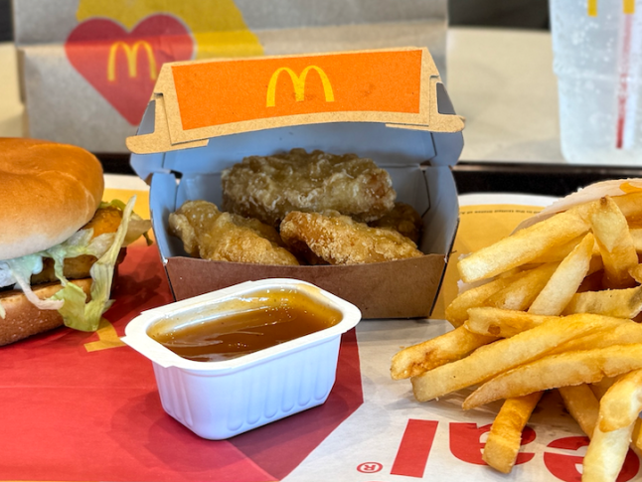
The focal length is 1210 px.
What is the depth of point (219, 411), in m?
0.338
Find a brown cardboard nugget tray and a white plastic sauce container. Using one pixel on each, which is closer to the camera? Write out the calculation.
Brown cardboard nugget tray: at (305, 119), depth ≈ 40.2 cm
White plastic sauce container: at (243, 375), depth ≈ 33.8 cm
Depths: 33.8 < 40.2
Answer: white plastic sauce container
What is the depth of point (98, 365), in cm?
38.7
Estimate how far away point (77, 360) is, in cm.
39.1
